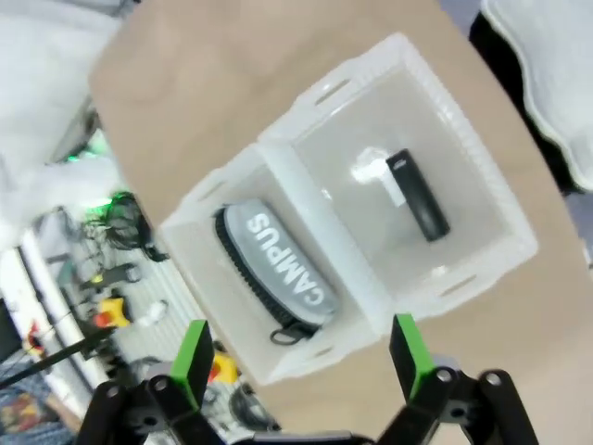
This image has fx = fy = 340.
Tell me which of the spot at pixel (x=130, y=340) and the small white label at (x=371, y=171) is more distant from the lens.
spot at pixel (x=130, y=340)
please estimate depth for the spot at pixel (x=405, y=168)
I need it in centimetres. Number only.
37.2
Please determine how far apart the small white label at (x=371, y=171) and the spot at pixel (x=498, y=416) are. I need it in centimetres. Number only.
37.9
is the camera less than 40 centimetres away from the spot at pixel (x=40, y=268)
no
